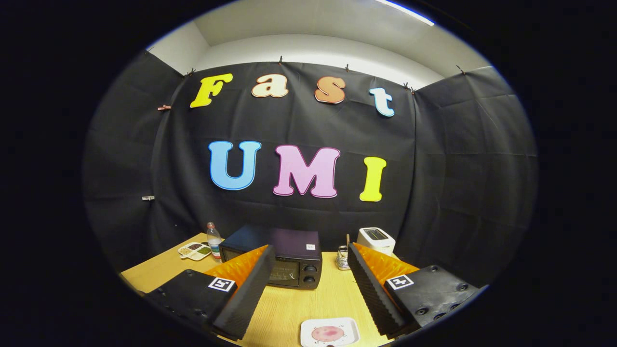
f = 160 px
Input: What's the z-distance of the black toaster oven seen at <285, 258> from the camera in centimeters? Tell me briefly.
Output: About 41.6cm.
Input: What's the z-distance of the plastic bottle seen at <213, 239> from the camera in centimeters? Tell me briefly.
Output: About 51.6cm.
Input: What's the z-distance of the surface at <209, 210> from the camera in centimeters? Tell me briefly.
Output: About 77.4cm.
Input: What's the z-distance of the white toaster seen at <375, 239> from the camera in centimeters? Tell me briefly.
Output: About 60.6cm.
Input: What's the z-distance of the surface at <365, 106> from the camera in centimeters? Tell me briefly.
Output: About 87.8cm.
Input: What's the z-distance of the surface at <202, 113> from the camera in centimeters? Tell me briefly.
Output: About 75.3cm.
